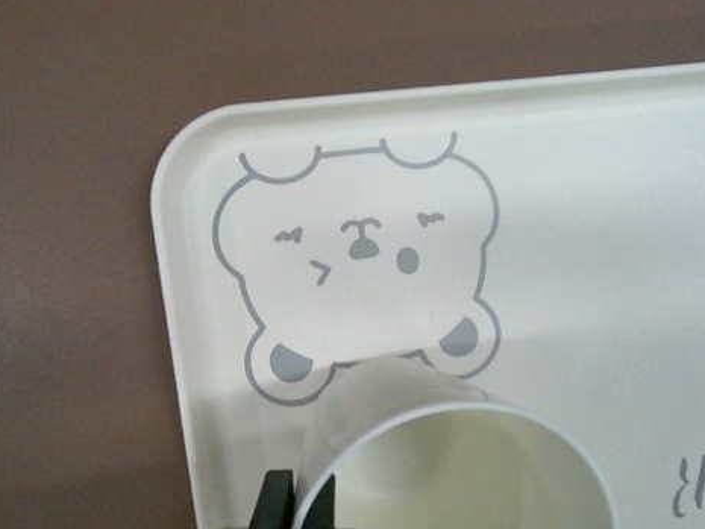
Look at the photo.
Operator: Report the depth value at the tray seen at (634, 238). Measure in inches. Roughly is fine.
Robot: The depth is 9 inches.
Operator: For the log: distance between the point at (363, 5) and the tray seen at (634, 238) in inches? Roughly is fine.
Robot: My estimate is 5 inches.
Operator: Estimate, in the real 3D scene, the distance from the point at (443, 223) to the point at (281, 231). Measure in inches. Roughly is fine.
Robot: ~2 inches
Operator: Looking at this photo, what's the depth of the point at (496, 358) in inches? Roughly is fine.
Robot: 9 inches from the camera.
